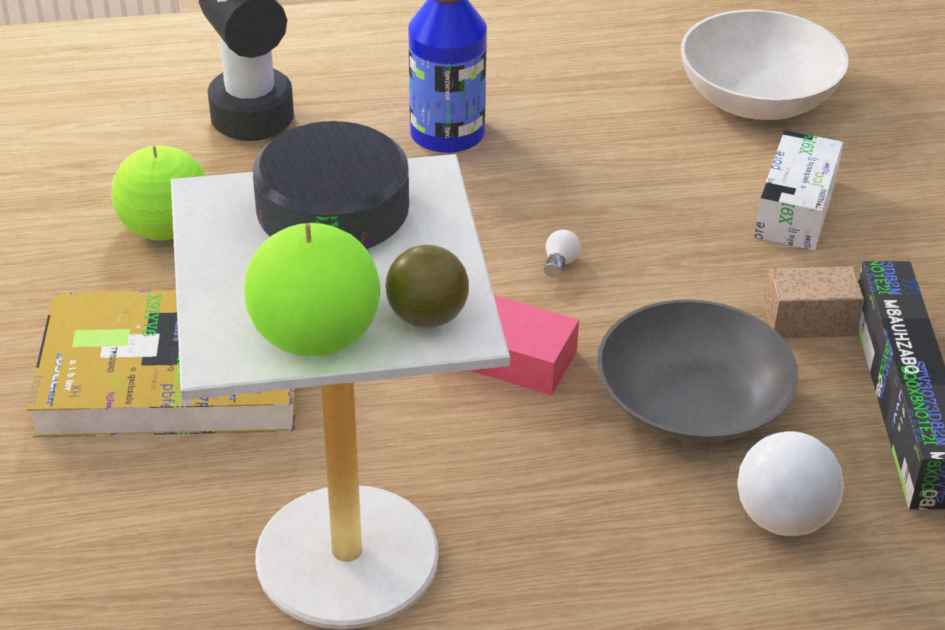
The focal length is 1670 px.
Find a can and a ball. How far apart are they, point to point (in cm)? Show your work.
Can: at (333, 181), depth ≈ 89.8 cm
Ball: at (427, 286), depth ≈ 83.3 cm
Gap in the image plane ≈ 7.8 cm
Depth gap = 89.8 - 83.3 = 6.5 cm
Straight-line distance = sqrt(gap in the image plane^2 + depth gap^2) = sqrt(7.8^2 + 6.5^2) = 10.2 cm
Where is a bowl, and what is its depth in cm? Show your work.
Pixel: (763, 63)
Edges: (682, 58), (845, 71)
Span in pixels = sqrt((845 - 682)^2 + (71 - 58)^2) = 164 px
Physical span ≈ 14.0 cm
Depth = focal length * physical span / span in pixels = 1670 * 14.0 / 164 = 142.6 cm
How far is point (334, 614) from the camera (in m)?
1.020
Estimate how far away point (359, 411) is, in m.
1.164
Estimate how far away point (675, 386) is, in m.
1.180
